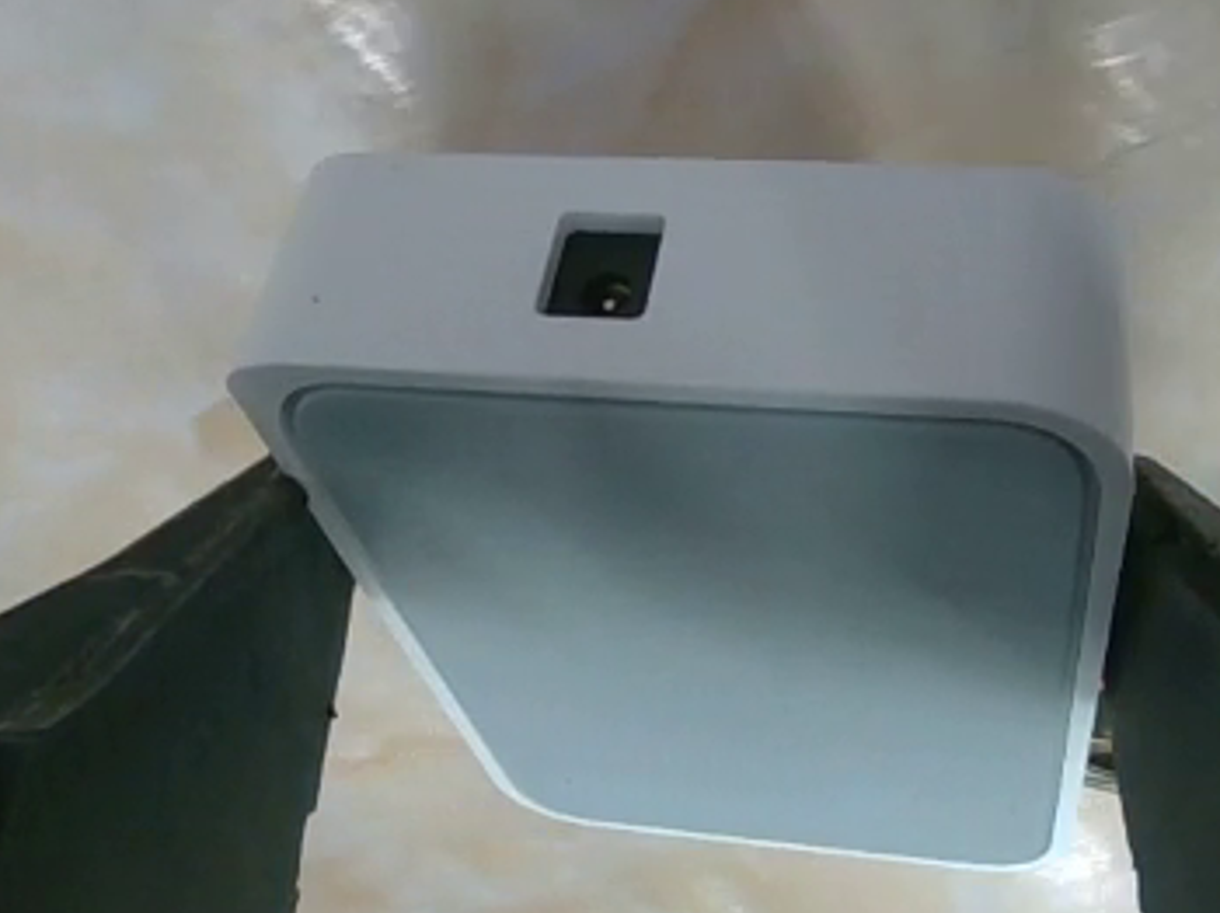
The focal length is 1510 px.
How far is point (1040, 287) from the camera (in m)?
0.109
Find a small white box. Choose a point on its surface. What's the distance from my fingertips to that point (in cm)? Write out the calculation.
Where the fingertips would meet: at (711, 495), depth ≈ 14.9 cm
Small white box: at (691, 405), depth ≈ 10.8 cm
Forward = object depth − fingertip depth = 10.8 − 14.9 = -4.1 cm
Right of the fingertips ≈ -0.1 cm
Down from the fingertips ≈ -1.2 cm
Total distance = √(forward² + right² + down²) = √((-4.1)² + (-0.1)² + (-1.2)²) = 4.3 cm
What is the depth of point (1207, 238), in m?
0.169
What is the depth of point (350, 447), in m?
0.118
